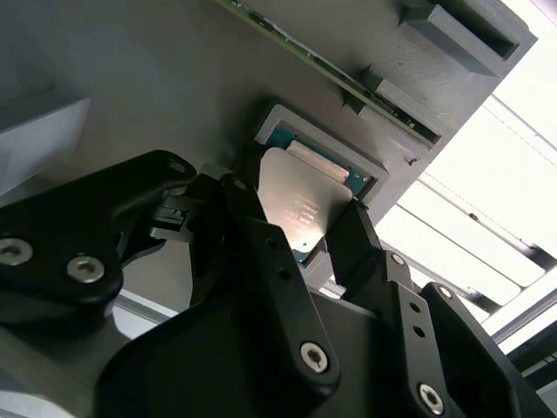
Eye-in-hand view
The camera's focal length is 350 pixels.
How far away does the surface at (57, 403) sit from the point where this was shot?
~5.0 centimeters

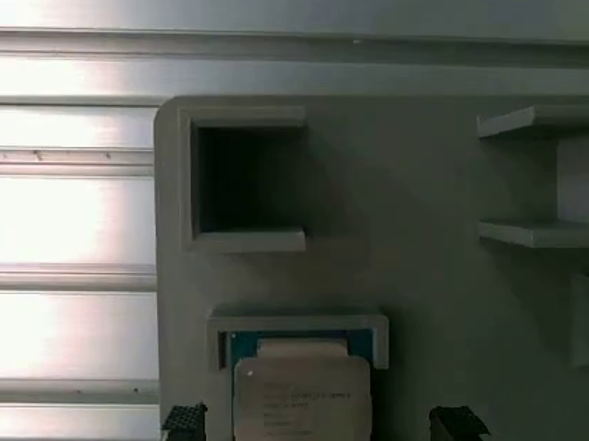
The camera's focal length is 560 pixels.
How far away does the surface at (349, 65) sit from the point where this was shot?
~18.9 centimeters

